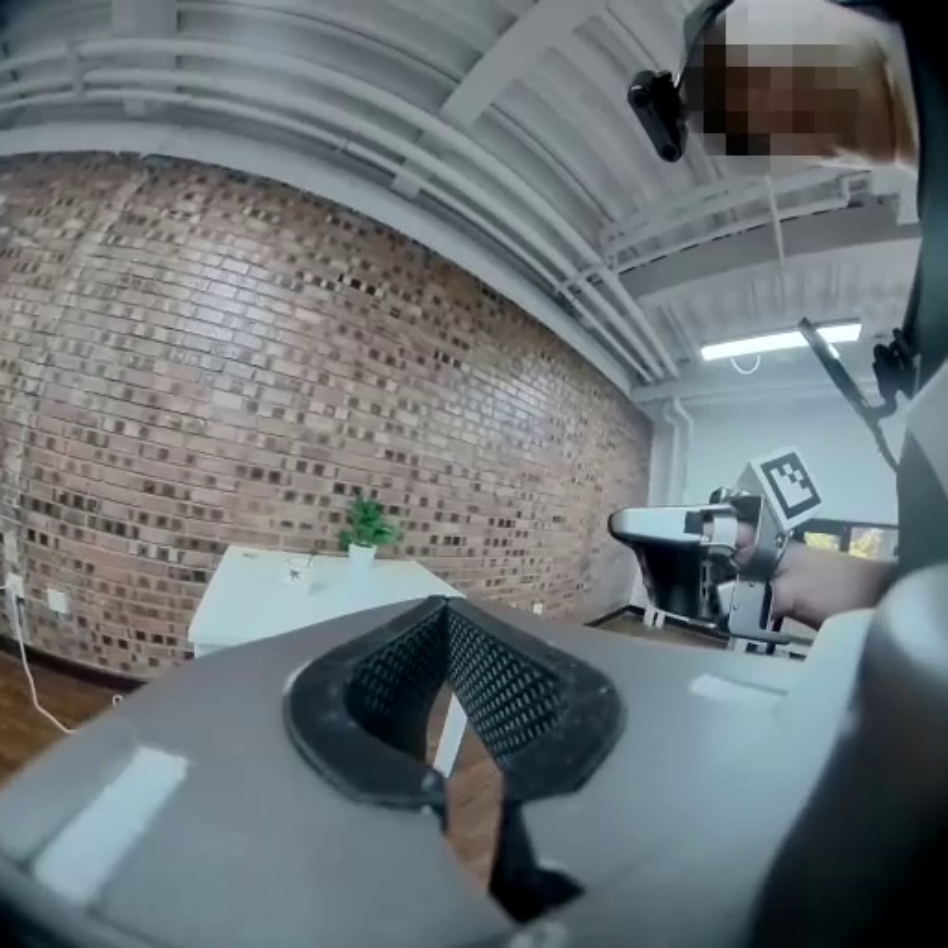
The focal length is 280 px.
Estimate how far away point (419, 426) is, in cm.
129.7
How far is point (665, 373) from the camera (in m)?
2.24
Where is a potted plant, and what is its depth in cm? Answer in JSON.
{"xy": [369, 532], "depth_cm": 102.1}
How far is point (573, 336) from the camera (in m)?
1.96
